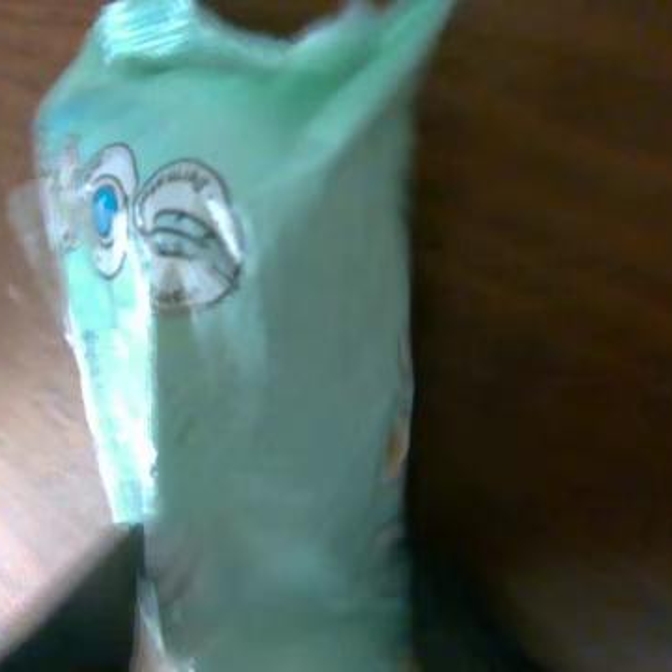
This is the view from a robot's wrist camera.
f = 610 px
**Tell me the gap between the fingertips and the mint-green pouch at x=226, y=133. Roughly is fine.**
6cm.

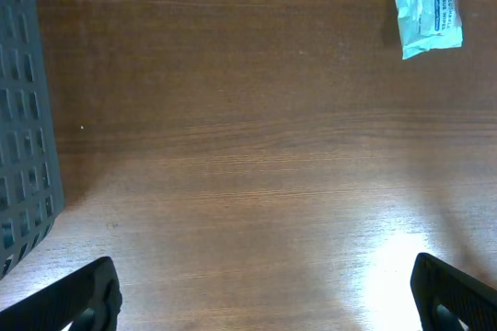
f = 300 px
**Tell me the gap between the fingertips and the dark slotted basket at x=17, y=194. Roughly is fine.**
30cm.

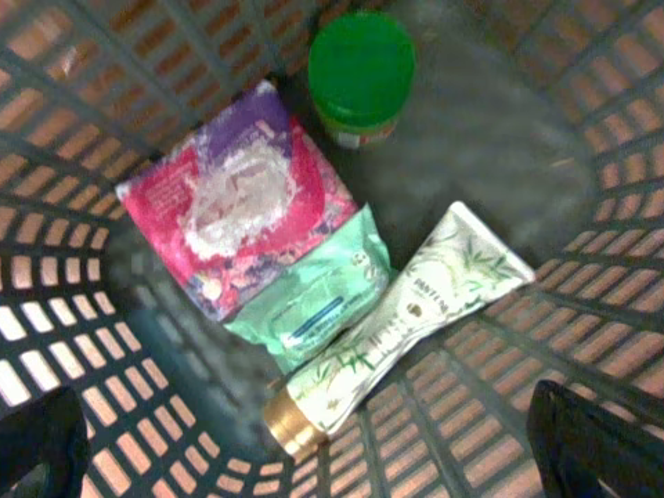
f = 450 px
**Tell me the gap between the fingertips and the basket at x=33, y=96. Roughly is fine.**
21cm.

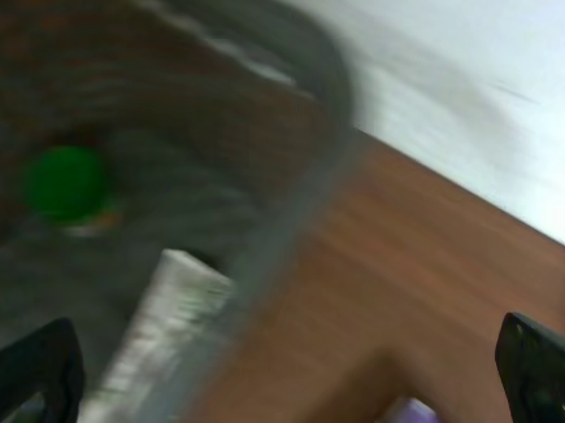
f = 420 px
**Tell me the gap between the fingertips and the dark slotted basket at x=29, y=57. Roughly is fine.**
39cm.

